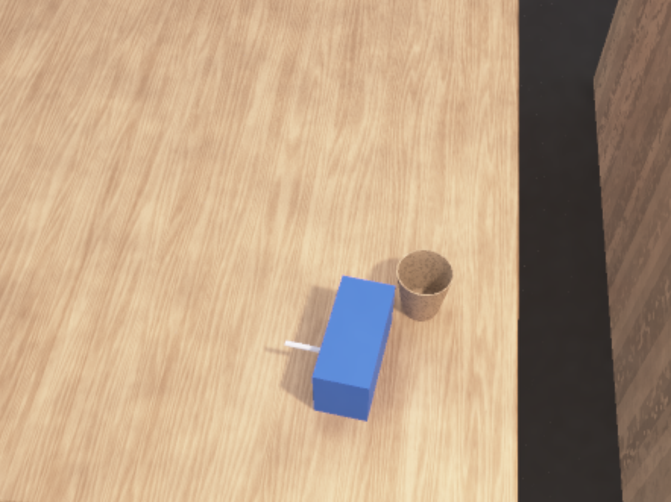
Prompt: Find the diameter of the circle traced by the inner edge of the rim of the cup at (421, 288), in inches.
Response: 1.8 inches

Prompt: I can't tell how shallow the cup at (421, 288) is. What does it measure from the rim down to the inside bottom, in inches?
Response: 1.8 inches

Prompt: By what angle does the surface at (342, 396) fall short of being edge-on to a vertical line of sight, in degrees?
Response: 0°

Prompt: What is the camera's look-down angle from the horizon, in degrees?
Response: 52°

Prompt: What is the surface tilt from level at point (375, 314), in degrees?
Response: 0°

